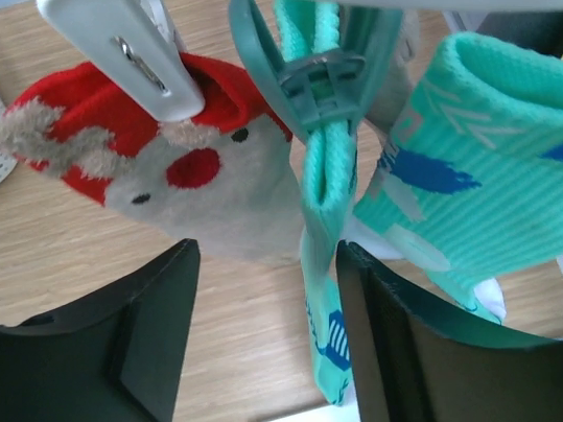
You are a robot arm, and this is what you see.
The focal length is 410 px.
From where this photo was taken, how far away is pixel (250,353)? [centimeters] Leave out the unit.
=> 40.8
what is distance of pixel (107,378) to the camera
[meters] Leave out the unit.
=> 0.071
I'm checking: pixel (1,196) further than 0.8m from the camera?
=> no
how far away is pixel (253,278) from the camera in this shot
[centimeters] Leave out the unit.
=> 42.8
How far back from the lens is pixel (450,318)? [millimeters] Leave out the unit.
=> 83
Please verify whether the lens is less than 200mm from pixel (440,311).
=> yes
